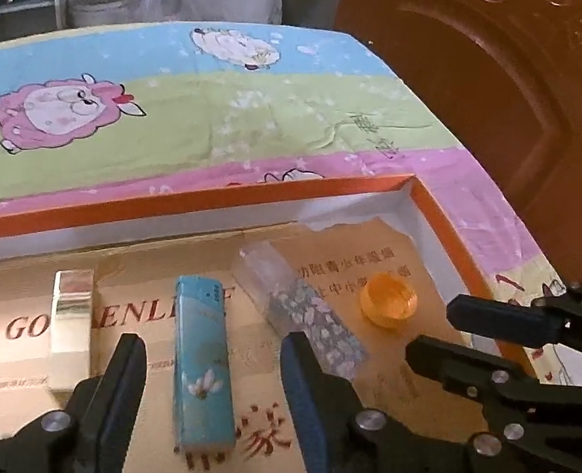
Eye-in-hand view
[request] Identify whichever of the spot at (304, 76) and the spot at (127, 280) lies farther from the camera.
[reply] spot at (304, 76)
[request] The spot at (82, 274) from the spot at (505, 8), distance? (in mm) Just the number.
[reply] 673
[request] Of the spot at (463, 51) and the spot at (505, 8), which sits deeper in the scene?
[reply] spot at (463, 51)
